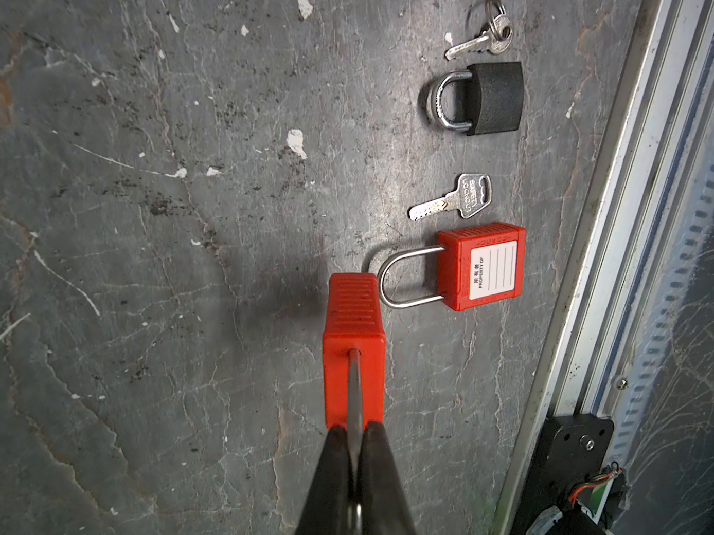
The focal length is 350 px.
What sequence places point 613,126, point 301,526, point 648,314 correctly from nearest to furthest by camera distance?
point 301,526 < point 613,126 < point 648,314

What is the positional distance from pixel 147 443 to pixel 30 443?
4.5cm

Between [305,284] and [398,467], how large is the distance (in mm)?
138

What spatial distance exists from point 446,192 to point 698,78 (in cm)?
20.3

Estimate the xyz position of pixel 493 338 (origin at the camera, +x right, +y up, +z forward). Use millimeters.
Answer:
(90, -43, 230)

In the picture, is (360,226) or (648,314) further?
(648,314)

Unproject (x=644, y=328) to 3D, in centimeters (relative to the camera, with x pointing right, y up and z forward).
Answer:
(22.9, -4.5, 27.8)

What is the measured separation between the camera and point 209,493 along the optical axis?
0.19m

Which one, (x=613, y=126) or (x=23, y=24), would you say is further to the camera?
(x=613, y=126)

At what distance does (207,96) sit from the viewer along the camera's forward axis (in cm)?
13.9

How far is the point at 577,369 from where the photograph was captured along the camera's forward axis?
0.882 ft

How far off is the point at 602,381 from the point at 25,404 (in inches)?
14.29

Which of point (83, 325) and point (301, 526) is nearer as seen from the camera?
point (301, 526)

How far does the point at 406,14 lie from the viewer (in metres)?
0.16

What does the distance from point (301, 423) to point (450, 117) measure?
175 millimetres

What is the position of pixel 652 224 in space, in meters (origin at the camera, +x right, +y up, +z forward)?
(0.215, 0.029, 0.251)

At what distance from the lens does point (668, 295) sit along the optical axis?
27.9 cm

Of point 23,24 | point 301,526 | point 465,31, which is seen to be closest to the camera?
point 301,526

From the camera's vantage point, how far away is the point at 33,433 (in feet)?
0.50

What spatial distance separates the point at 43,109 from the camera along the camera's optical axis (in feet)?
0.40

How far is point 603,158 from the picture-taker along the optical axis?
22.5cm

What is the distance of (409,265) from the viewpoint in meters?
0.19

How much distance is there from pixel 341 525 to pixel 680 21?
318 mm
